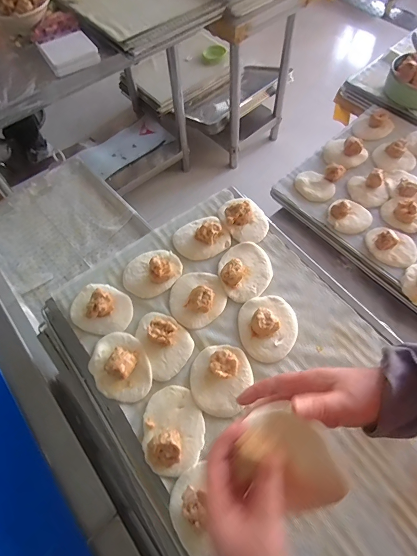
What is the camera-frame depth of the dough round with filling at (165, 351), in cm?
50.2
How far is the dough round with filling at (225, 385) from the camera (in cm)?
47.1
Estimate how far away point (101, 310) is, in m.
0.51
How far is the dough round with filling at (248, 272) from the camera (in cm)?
55.3
